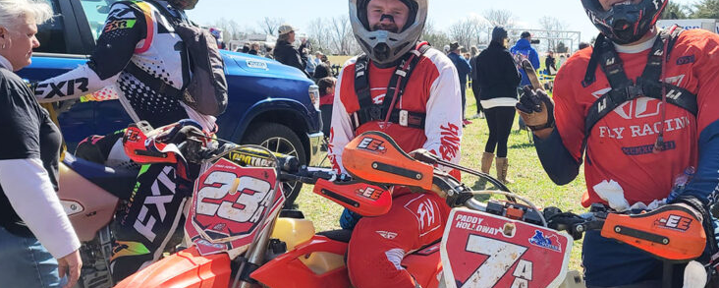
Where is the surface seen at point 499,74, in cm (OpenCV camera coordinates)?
(191, -95, 826)

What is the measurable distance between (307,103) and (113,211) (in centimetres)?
350

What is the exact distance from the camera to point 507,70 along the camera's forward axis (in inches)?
326

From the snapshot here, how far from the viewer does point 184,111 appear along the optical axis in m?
3.60

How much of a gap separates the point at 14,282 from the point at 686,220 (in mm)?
2403

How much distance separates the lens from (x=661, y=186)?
2258 mm

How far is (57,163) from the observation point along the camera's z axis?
2.67 meters

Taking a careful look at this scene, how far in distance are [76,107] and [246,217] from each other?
3.24m

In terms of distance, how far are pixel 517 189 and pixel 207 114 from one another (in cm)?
576

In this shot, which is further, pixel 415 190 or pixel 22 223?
pixel 22 223

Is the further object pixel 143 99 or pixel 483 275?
pixel 143 99

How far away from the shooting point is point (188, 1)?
3.74 m

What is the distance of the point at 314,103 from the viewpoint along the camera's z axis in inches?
273

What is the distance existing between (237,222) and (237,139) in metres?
3.71

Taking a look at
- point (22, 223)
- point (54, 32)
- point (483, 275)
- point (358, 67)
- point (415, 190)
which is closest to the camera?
point (483, 275)

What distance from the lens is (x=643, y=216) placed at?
1.58m

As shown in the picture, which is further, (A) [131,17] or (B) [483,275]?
(A) [131,17]

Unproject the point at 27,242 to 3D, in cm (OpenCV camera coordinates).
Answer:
(-130, 38, 256)

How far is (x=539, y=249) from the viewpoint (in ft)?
5.69

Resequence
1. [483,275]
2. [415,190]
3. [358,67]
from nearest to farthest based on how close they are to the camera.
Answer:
1. [483,275]
2. [415,190]
3. [358,67]

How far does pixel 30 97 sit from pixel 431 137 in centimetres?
166

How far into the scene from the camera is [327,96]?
9.94 m

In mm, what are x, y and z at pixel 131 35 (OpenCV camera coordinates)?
(-1204, -575, 3359)
